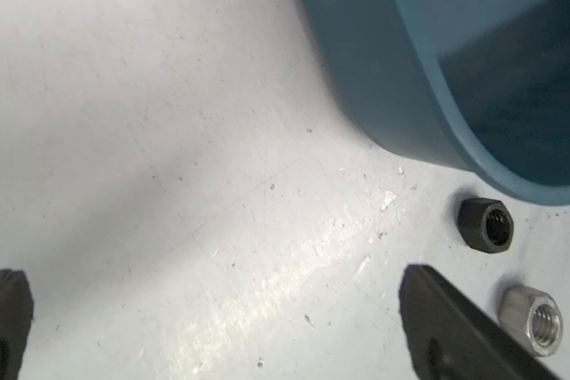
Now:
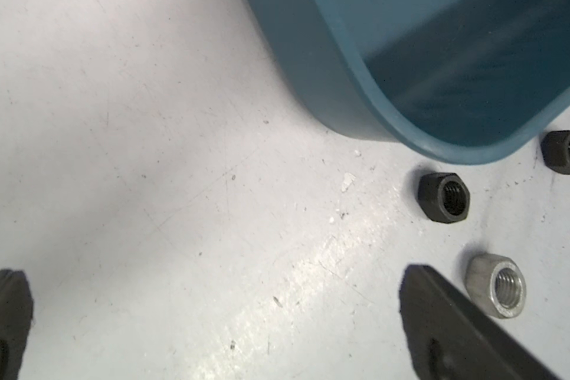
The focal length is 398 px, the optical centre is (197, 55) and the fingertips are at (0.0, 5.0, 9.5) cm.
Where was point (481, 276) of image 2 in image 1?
[517, 311]
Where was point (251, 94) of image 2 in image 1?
[295, 99]
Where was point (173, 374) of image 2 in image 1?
out of view
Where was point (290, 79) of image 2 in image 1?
[337, 86]
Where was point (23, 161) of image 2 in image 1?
[55, 153]
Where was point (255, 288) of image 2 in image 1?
[287, 305]
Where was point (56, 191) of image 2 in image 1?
[88, 187]
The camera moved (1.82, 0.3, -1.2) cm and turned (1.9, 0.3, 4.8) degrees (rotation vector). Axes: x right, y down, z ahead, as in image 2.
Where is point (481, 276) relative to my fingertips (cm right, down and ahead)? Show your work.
Same point in image 1: (517, 311)
Lens distortion: small
Without the rotation = (517, 311) rotated by (-1.9, -0.3, -4.8) degrees = (541, 301)
Shift in x = 541 - 481 = 60 px
Pixels from centre = 541 - 197 = 344 px
Depth = (focal length * move right - pixels from centre * move ahead) / shift = (398 * 1.82 - 344 * (-1.2)) / 60 = (724.36 - (-412.8)) / 60 = 1137.16 / 60 = 19.0 cm
Right of the camera: about 13.6 cm
Down from the camera: about 9.9 cm
From the fingertips = (right, down, depth) - fingertips = (13.6, 9.9, 19.0) - (0.0, 5.0, 9.5) = (13.6, 4.9, 9.5) cm
Would the fingertips close on that exact spot? no
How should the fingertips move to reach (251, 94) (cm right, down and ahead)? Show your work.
Same point in image 1: (295, 99)
Lens distortion: small
Without the rotation = (295, 99) rotated by (-1.9, -0.3, -4.8) degrees = (297, 104)
Shift in x = 297 - 251 = 46 px
Pixels from centre = 297 - 197 = 100 px
Depth = (focal length * move right - pixels from centre * move ahead) / shift = (398 * 1.82 - 100 * (-1.2)) / 46 = (724.36 - (-120)) / 46 = 844.36 / 46 = 18.4 cm
Right of the camera: about 2.5 cm
Down from the camera: about 1.6 cm
From the fingertips = (right, down, depth) - fingertips = (2.5, 1.6, 18.4) - (0.0, 5.0, 9.5) = (2.5, -3.4, 8.9) cm
Would the fingertips close on that exact spot? no
